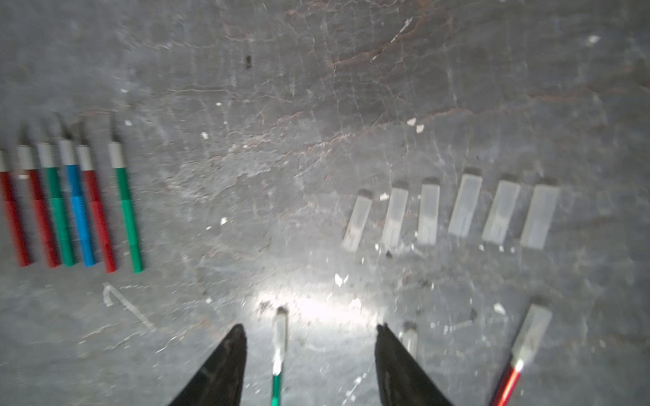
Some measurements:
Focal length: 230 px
How much more distant from the viewpoint is the surface at (350, 389) than the surface at (247, 18)?
A: 1.2in
B: 2.0in
B
How much more distant from the viewpoint is the surface at (95, 306) than the surface at (351, 135)?
A: 1.5in
B: 2.2in
B
In this picture, how far from the camera is the surface at (278, 114)?
A: 4.4in
B: 11.6in
C: 7.2in
D: 2.7in
C
